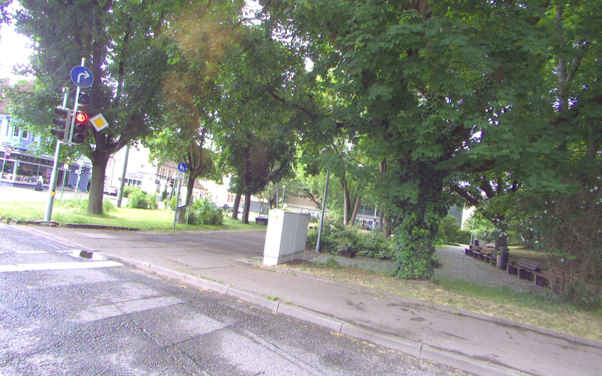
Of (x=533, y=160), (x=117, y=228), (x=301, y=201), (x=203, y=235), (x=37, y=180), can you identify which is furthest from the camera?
(x=301, y=201)

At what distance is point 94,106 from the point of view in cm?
1513

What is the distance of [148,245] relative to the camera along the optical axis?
31.8 feet

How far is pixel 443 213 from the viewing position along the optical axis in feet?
28.1

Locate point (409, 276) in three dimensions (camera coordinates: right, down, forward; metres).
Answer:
(2.64, 2.08, 8.38)

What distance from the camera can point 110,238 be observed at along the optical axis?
32.7 feet

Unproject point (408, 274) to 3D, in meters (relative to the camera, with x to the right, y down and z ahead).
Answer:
(2.60, 2.02, 8.39)

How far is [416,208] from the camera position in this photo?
28.1ft

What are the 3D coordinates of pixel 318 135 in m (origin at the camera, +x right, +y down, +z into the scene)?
(0.55, -1.64, 11.36)

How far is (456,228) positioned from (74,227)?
4142 cm

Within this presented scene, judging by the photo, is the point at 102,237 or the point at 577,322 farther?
the point at 102,237

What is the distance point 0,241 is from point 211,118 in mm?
18996

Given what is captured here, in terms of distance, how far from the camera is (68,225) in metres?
10.8

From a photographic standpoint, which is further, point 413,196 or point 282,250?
point 282,250

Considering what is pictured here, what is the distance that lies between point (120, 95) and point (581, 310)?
16.3m

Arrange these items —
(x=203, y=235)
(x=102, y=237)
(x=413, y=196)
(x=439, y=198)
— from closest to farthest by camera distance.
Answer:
(x=413, y=196)
(x=439, y=198)
(x=102, y=237)
(x=203, y=235)

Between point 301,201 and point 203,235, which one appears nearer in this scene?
point 203,235

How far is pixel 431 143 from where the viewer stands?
6.28 metres

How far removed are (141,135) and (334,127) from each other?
12.3 meters

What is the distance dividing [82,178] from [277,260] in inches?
1869

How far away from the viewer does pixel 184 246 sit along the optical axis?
1049cm

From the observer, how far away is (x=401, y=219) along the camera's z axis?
8.95 meters

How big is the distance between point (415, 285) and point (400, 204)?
190cm
